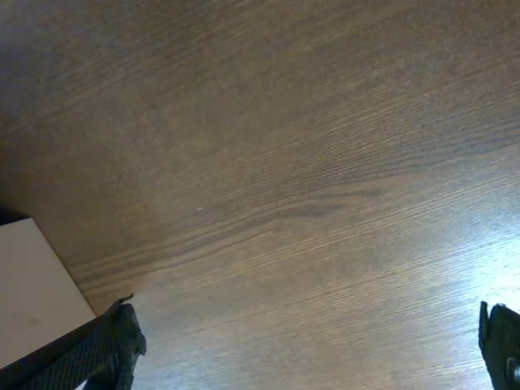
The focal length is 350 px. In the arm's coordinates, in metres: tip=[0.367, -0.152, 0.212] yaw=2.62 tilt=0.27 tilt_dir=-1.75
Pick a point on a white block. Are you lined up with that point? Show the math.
White block: pixel (14, 293)
Where the gripper would land: (338, 190)
Offset right in the image ≈ -0.278 m
Offset up in the image ≈ -0.087 m
Image right, in the arm's axes = (cos(yaw), sin(yaw)) = (cos(2.62), sin(2.62)) = (-0.867, 0.498)
Image up, in the arm's axes = (-sin(yaw), cos(yaw)) = (-0.498, -0.867)
Move = offset right · image right + offset up · image up = -0.278 · (-0.867, 0.498) + (-0.087) · (-0.498, -0.867) = (0.284, -0.063) m
Target = tip + move = (0.367, -0.152) + (0.284, -0.063) = (0.651, -0.215) m
Distance to move = √(0.284² + (-0.063)²) = 0.291 m
Lined up (within 0.02 m)? 0.291 ≥ 0.02, so no
